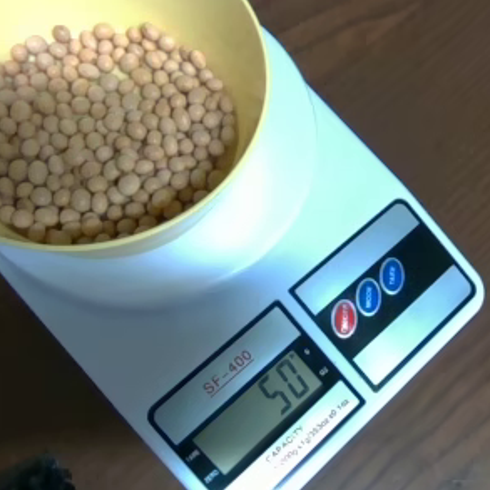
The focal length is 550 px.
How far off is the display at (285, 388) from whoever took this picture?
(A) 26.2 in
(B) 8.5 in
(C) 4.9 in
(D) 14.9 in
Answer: B
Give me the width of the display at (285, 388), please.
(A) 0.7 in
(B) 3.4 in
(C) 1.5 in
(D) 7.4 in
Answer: A
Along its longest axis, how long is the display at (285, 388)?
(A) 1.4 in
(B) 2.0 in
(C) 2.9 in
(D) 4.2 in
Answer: B
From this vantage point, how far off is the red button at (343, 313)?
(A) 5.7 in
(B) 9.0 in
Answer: B
